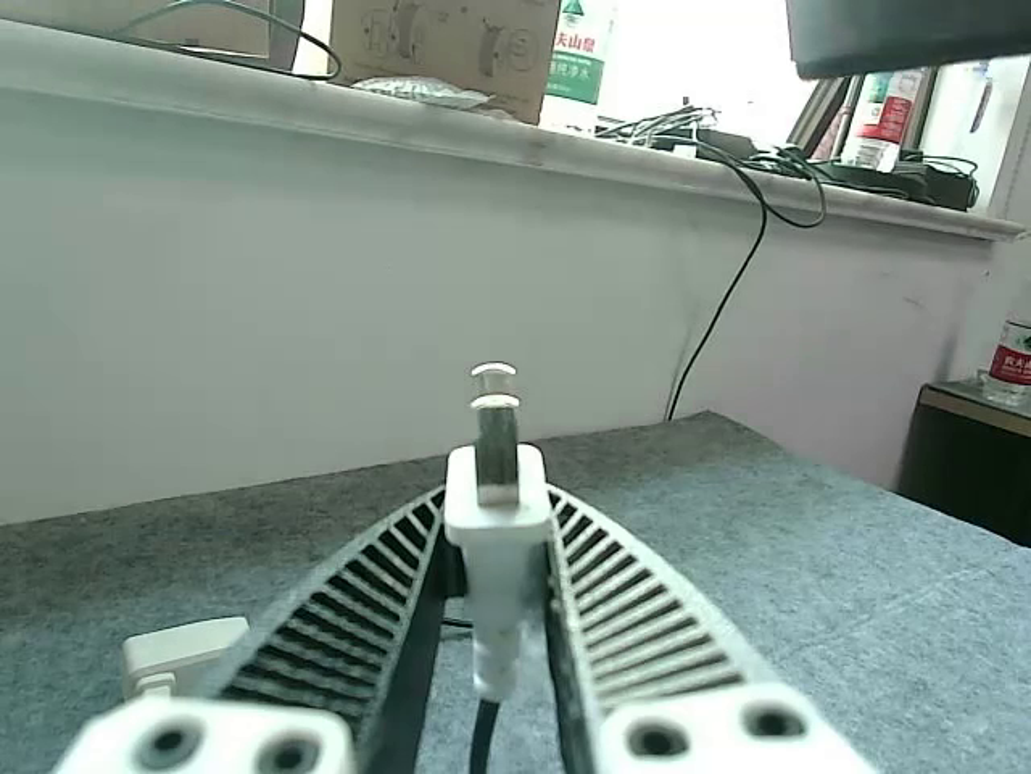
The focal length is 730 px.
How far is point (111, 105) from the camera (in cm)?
39.1
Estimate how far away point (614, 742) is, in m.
0.071
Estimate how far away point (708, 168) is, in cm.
67.9
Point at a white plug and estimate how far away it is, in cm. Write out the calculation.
Position in the image: (495, 499)
Edge pixels: (447, 533), (550, 533)
Size in the image = 550 - 447 = 103 px
Real size: about 1.6 cm
Depth = focal length * real size / size in the image = 730 * 1.6 / 103 = 11.3 cm
